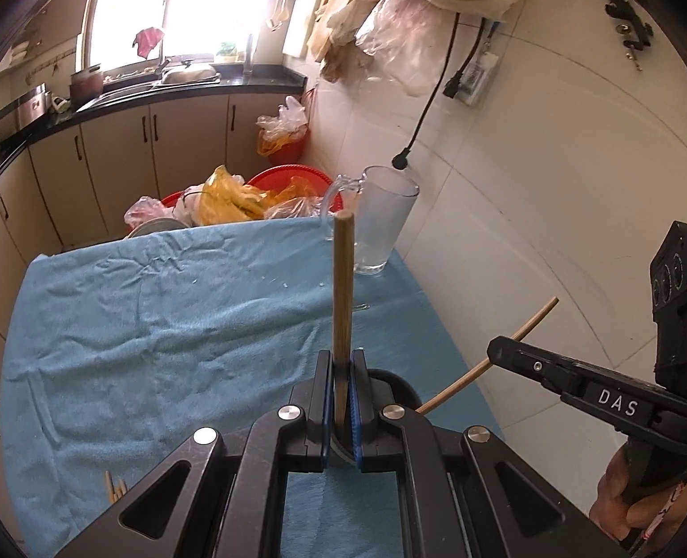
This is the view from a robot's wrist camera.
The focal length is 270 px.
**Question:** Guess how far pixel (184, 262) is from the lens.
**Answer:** 34.9 centimetres

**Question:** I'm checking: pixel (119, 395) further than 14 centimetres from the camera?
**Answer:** yes

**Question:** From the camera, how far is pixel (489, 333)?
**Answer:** 44.5 centimetres

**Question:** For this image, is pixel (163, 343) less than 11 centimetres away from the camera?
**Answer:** no

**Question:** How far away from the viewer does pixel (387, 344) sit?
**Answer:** 35.1 centimetres

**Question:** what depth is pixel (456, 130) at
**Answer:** 42.8 centimetres

